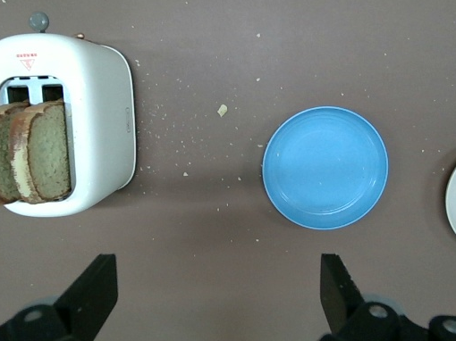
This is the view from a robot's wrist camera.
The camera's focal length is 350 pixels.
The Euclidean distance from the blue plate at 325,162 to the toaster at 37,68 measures 16.8 inches.
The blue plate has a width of 7.8 inches.
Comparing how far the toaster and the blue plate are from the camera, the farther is the blue plate.
